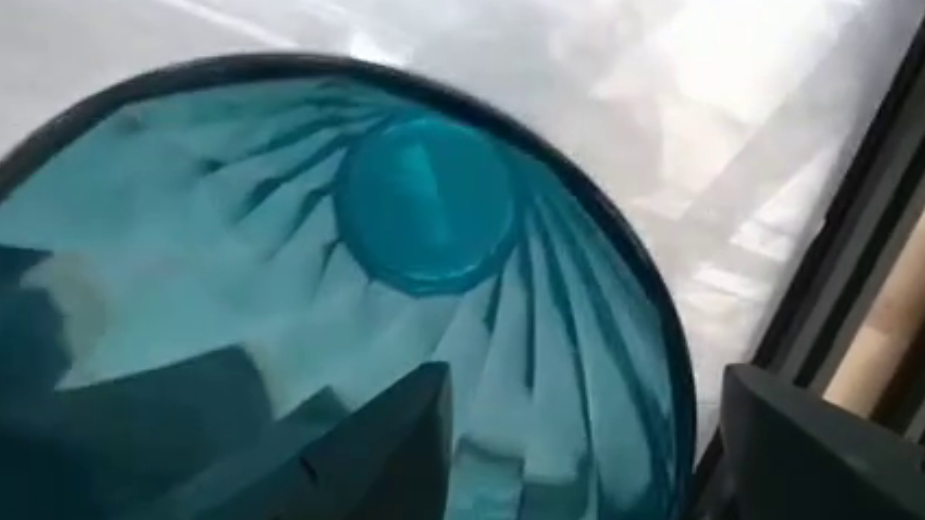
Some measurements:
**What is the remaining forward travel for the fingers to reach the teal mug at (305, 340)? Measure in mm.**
130 mm

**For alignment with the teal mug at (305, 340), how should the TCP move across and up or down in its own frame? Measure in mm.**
left by 92 mm, down by 54 mm

